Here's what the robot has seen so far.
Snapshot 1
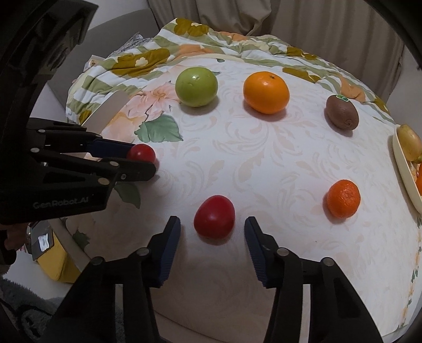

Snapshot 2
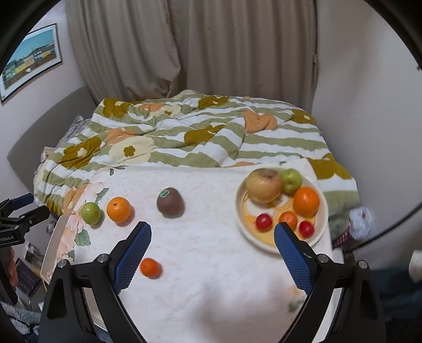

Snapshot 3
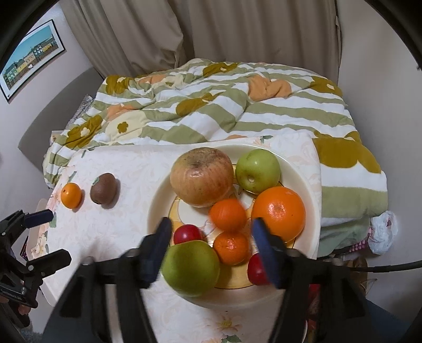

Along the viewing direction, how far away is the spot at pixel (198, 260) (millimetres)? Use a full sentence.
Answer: The distance from the camera to the spot at pixel (198, 260) is 120 mm.
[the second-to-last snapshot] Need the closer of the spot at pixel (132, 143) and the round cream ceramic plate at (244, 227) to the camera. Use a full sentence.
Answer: Looking at the spot at pixel (132, 143) and the round cream ceramic plate at (244, 227), the camera sits closer to the round cream ceramic plate at (244, 227).
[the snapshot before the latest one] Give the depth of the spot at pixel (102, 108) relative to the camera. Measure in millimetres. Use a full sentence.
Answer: The distance between the lens and the spot at pixel (102, 108) is 924 mm.
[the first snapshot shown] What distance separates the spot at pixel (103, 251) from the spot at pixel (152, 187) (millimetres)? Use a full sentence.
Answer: The Euclidean distance from the spot at pixel (103, 251) to the spot at pixel (152, 187) measures 81 mm.
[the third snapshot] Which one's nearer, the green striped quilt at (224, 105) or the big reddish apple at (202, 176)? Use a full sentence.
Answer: Of the green striped quilt at (224, 105) and the big reddish apple at (202, 176), nearest the camera position is the big reddish apple.
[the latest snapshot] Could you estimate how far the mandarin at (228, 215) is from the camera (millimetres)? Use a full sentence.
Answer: The camera sees the mandarin at (228, 215) at a depth of 149 mm.
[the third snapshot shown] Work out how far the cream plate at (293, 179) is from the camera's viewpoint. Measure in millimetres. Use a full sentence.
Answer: The cream plate at (293, 179) sits 175 mm from the camera.
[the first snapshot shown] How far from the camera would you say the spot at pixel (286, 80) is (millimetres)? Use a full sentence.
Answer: The depth of the spot at pixel (286, 80) is 227 mm.
